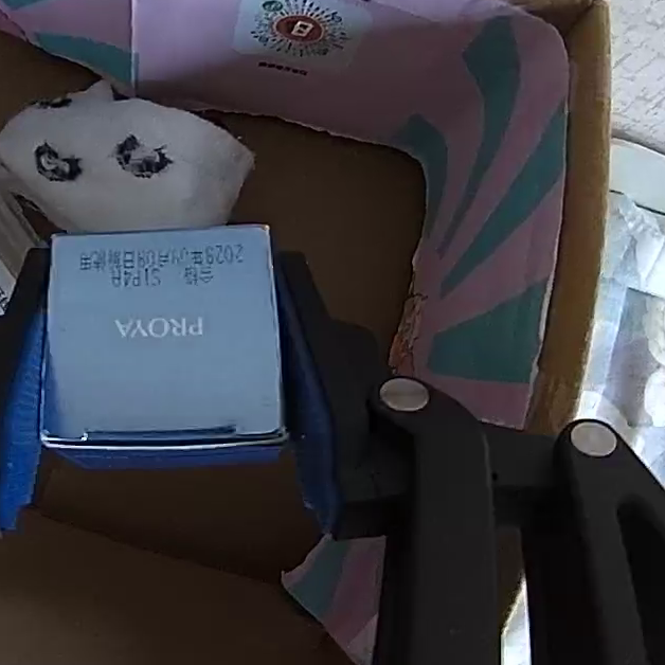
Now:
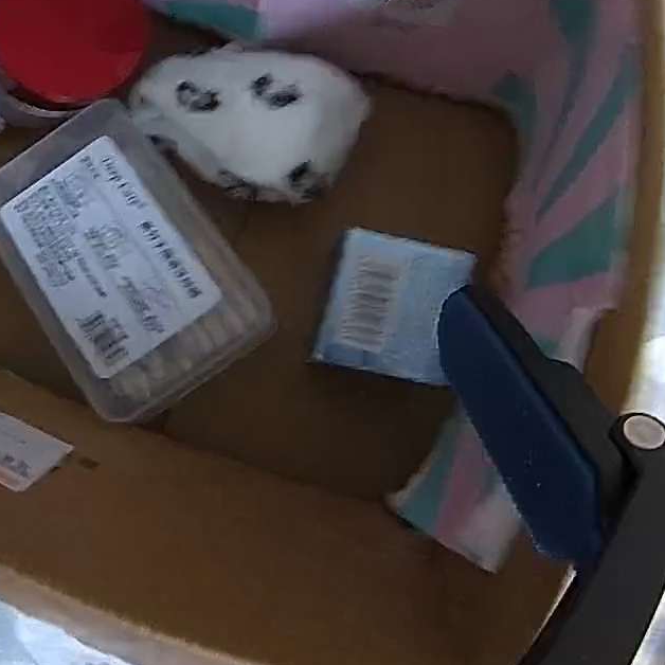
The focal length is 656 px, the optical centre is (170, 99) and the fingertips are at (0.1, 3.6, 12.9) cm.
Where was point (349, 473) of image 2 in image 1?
[239, 548]
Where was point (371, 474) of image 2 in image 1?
[265, 553]
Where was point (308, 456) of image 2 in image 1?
[200, 528]
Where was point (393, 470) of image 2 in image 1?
[293, 549]
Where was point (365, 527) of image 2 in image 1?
[254, 611]
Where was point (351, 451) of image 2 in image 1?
[241, 524]
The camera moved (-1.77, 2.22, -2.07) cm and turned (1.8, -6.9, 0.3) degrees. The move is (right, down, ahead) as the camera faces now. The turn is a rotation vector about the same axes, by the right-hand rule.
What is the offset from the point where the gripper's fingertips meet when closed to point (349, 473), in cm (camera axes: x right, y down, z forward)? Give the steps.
Same point in image 1: (239, 548)
Lens distortion: too large to triangulate
Estimated depth ≈ 21.0 cm
Right of the camera ≈ 6.7 cm
Down from the camera ≈ 14.0 cm
Offset = (right, down, depth) − fingertips = (6.7, 14.0, 21.0) − (0.1, 3.6, 12.9) = (6.6, 10.4, 8.1) cm
Between the fingers? no
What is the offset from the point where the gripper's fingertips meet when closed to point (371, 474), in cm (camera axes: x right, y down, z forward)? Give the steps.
Same point in image 1: (265, 553)
Lens distortion: too large to triangulate
Estimated depth ≈ 20.9 cm
Right of the camera ≈ 7.5 cm
Down from the camera ≈ 14.1 cm
Offset = (right, down, depth) − fingertips = (7.5, 14.1, 20.9) − (0.1, 3.6, 12.9) = (7.4, 10.5, 8.0) cm
Between the fingers? no
